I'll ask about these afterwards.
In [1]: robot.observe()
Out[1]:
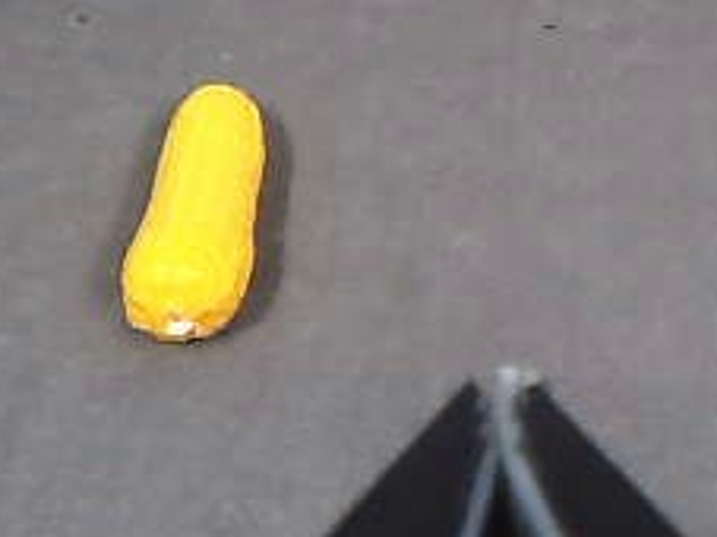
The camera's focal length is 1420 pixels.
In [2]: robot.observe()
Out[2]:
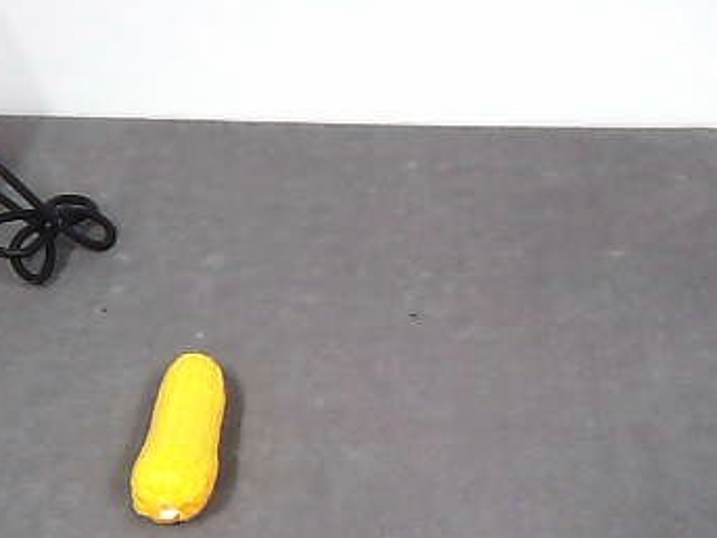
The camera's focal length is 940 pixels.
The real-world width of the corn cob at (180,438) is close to 4.4 centimeters.
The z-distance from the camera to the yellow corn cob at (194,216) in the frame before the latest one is 53.3 centimeters.
